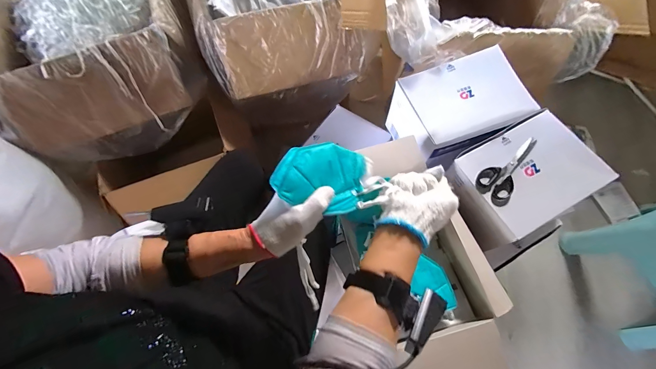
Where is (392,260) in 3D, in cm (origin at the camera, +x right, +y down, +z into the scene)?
(7.5, 8.8, 33.8)

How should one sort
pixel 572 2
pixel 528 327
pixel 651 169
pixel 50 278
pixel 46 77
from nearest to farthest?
pixel 50 278, pixel 46 77, pixel 572 2, pixel 528 327, pixel 651 169

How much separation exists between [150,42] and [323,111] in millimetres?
517

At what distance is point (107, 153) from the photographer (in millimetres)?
803

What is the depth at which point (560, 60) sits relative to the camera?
2.502ft

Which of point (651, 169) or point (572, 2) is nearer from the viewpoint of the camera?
point (572, 2)

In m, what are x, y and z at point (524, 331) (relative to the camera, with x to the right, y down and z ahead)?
(0.666, 0.498, 0.983)

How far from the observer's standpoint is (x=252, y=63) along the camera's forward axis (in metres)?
0.797

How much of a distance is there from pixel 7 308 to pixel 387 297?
358 mm

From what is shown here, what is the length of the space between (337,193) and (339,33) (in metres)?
0.595

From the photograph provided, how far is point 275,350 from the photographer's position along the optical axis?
474 mm

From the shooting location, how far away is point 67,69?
0.684 m

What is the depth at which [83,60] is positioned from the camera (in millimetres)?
688

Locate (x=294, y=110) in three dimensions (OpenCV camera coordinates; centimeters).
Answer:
(-11.3, -25.1, 97.9)

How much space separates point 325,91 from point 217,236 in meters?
0.711

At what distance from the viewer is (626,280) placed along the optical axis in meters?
0.898

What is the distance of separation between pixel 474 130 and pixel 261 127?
658mm

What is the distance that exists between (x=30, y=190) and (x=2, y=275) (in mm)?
499

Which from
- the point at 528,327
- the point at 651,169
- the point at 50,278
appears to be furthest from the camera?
the point at 651,169

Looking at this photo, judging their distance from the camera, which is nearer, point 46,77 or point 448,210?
point 448,210

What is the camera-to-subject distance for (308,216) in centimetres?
35.1

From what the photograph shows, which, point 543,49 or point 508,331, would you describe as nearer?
point 543,49

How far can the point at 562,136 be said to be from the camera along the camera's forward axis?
2.030 feet
